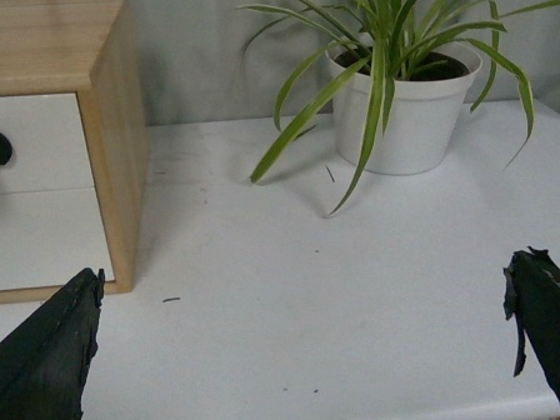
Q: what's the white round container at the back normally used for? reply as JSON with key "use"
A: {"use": "holding soil and a growing plant"}
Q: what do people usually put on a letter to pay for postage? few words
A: A postage stamp
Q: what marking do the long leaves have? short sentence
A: The leaves are striped lengthwise in green and a paler yellowish green.
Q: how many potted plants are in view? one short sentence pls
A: There is one potted plant.
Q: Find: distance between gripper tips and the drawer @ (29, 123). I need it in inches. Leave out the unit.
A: 11.8
